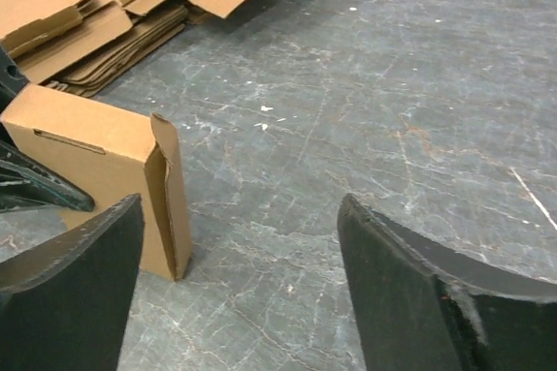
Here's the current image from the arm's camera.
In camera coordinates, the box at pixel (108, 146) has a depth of 7.7 in.
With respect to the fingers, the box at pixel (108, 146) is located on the left.
